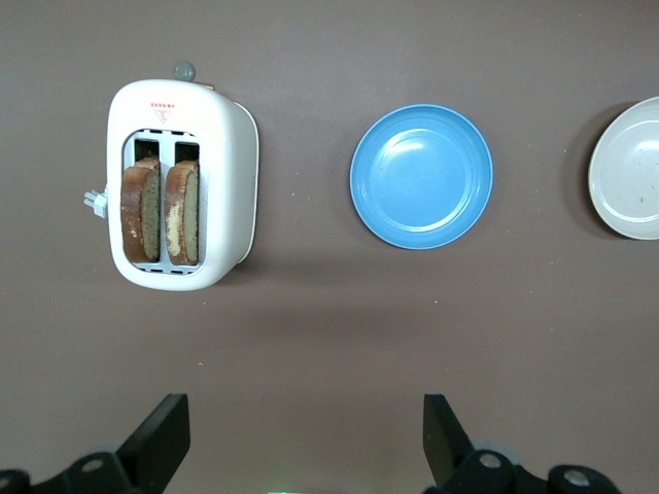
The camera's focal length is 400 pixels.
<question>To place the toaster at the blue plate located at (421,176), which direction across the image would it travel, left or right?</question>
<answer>right</answer>
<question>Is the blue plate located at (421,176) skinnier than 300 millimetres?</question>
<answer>Yep.</answer>
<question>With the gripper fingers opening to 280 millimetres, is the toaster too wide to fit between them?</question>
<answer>Nope.</answer>
